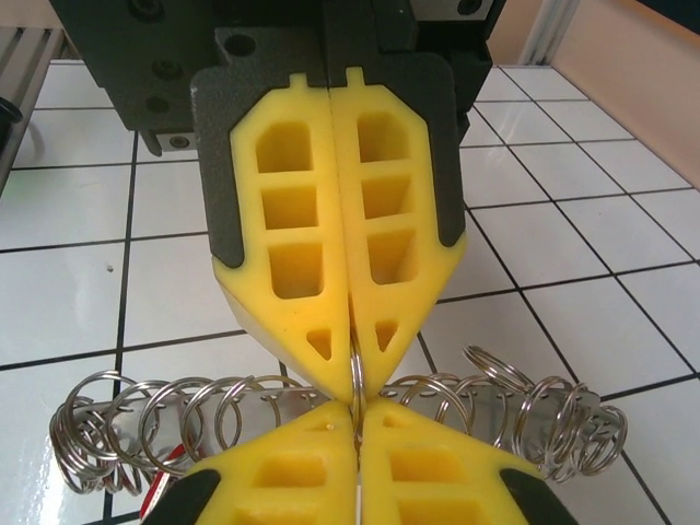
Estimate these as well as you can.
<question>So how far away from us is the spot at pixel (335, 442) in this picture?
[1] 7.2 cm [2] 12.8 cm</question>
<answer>[1] 7.2 cm</answer>
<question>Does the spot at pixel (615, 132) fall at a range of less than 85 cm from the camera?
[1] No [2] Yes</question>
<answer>[2] Yes</answer>
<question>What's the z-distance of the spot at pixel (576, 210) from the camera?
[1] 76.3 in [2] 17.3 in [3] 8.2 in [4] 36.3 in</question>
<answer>[2] 17.3 in</answer>
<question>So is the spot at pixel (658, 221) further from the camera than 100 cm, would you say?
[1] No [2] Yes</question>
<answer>[1] No</answer>
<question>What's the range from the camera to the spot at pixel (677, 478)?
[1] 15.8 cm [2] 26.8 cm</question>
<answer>[2] 26.8 cm</answer>
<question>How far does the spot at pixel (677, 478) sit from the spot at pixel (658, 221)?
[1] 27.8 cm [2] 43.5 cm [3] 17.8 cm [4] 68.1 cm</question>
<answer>[1] 27.8 cm</answer>
